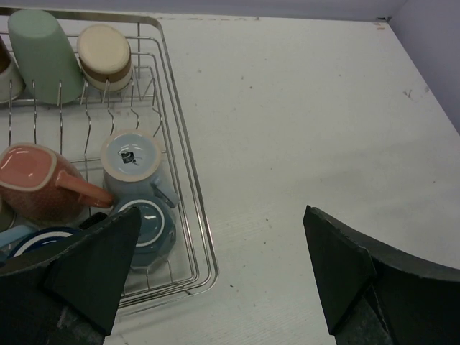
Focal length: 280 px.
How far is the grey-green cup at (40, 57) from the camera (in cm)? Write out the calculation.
Real span ≈ 6.8 cm
Opposite edges: (19, 66), (70, 46)
Span in pixels = √((70 − 19)² + (66 − 46)²) = 55 px
Distance = focal length × real span / span in pixels = 280 × 6.8 / 55 = 34.6 cm
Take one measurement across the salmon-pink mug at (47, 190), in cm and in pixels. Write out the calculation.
Real span ≈ 7.5 cm
Opposite edges: (26, 218), (69, 162)
Span in pixels = √((69 − 26)² + (218 − 162)²) = 71 px
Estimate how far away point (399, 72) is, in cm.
74.6
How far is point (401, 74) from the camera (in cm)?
74.5
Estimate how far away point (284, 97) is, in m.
0.59
